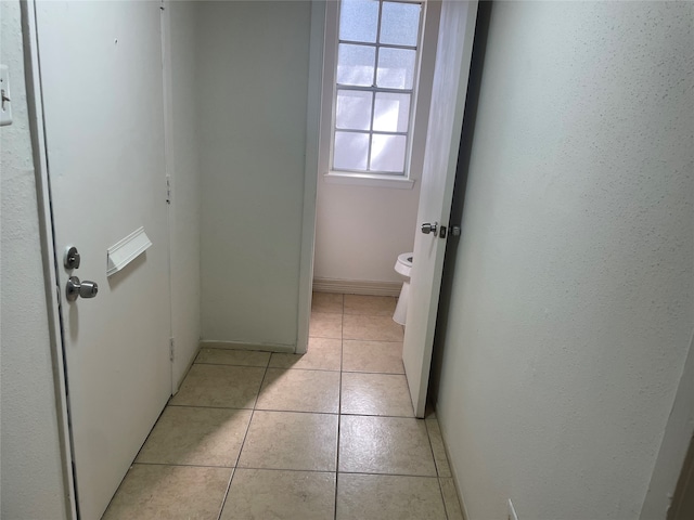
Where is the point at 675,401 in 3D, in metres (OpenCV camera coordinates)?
(0.45, 0.19, 0.68)

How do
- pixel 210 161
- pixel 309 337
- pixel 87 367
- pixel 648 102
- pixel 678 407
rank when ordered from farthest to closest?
pixel 309 337 → pixel 210 161 → pixel 87 367 → pixel 648 102 → pixel 678 407

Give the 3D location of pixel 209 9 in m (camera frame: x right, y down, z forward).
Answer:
(-0.62, -1.13, 2.22)

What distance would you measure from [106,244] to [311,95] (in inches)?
49.4

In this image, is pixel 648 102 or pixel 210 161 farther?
pixel 210 161

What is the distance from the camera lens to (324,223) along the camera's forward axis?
3520 mm

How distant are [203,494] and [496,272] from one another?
1.24 m

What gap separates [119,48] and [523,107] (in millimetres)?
1173

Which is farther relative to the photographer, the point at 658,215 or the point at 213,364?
the point at 213,364

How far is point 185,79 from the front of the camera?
6.97ft

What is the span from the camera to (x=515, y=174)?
1.38 metres

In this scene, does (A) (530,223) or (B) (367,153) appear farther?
(B) (367,153)

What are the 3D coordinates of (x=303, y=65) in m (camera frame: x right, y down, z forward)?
(-0.20, -0.91, 2.29)

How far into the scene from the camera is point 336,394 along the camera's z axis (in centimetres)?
235

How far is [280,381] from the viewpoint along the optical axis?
243 centimetres

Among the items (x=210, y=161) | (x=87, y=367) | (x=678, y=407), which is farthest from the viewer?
(x=210, y=161)

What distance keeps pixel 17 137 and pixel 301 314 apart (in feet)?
5.84

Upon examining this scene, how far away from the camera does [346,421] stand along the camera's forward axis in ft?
7.07

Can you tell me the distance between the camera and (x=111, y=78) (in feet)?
4.63

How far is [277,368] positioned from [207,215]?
865 mm

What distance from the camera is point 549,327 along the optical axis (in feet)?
3.63

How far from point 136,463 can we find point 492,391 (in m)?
1.31

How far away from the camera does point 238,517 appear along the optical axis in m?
1.62
